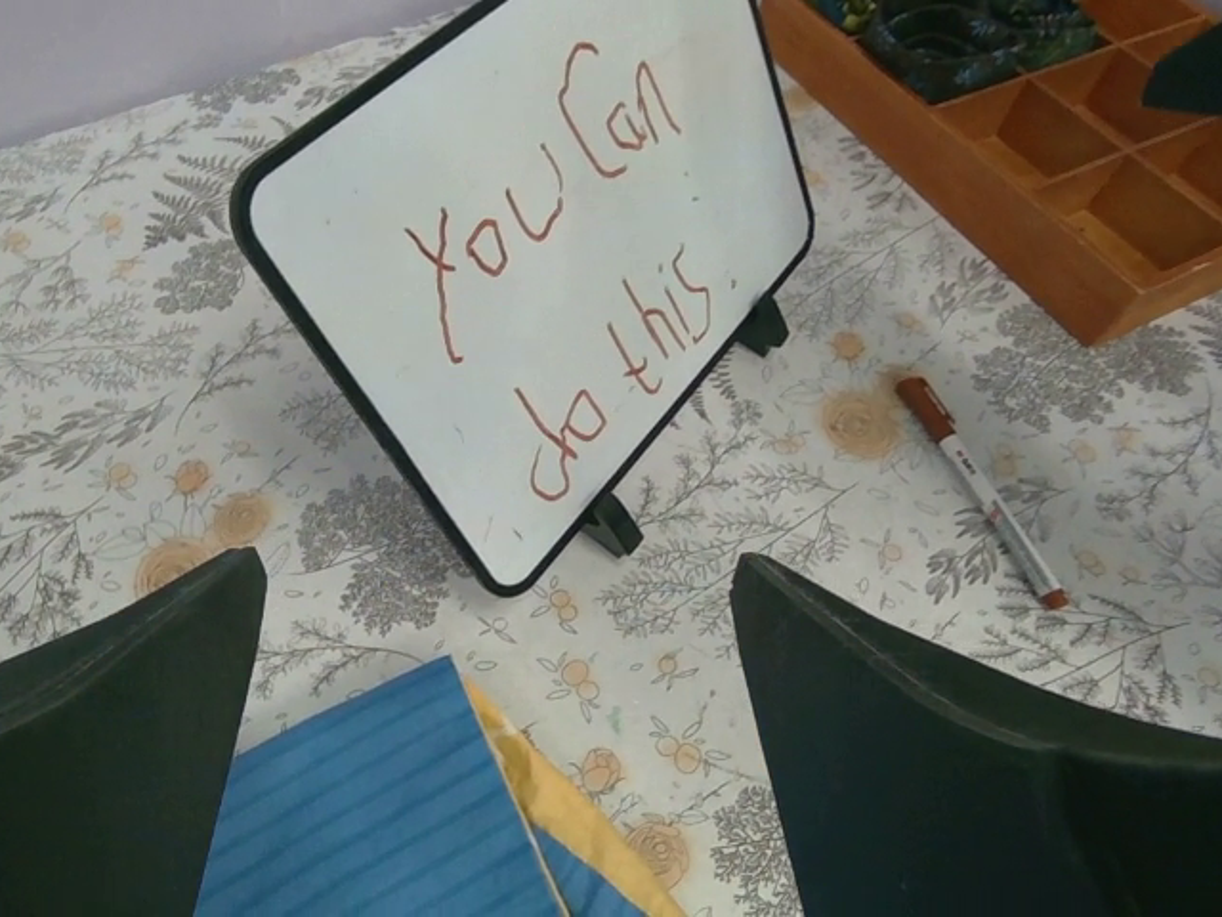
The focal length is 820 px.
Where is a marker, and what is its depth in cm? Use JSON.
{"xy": [917, 392], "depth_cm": 45.2}
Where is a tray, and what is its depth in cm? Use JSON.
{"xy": [1131, 205], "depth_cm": 51.1}
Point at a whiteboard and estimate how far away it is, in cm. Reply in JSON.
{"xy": [524, 228], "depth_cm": 33.8}
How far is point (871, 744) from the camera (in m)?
0.09
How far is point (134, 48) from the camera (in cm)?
55.9
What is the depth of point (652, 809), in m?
0.35
